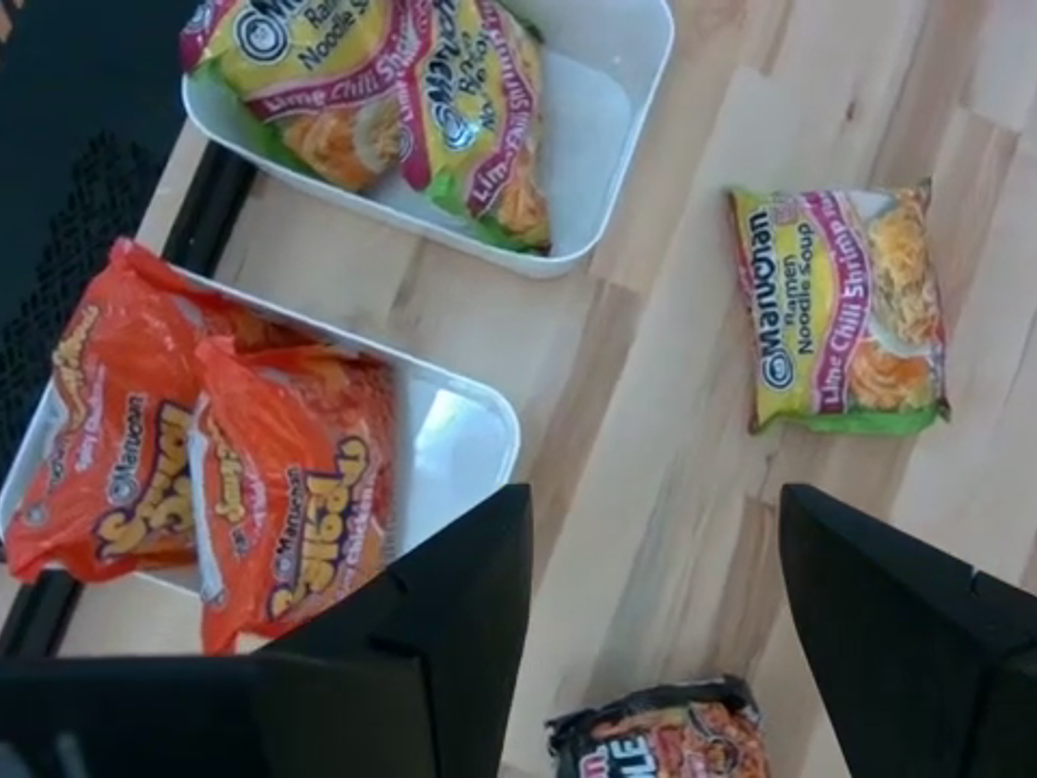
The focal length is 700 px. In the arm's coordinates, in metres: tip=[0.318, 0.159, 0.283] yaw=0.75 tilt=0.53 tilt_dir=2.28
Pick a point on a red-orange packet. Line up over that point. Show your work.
Red-orange packet: at (102, 517)
Going straight down, the gripper lands at: (603, 521)
Error right in the image ≈ -0.205 m
Error up in the image ≈ 0.002 m
Image right, in the arm's axes = (cos(yaw), sin(yaw)) = (cos(0.75), sin(0.75)) = (0.732, 0.682)
Image up, in the arm's axes = (-sin(yaw), cos(yaw)) = (-0.682, 0.732)
Move = error right * image right + error up * image up = -0.205 * (0.732, 0.682) + 0.002 * (-0.682, 0.732) = (-0.151, -0.138) m
New position = tip + move = (0.318, 0.159) + (-0.151, -0.138) = (0.167, 0.021) m
Length of the move = sqrt((-0.151)^2 + (-0.138)^2) = 0.205 m
Lined up before moving (within 0.02 m)? 0.205 >= 0.02, so no
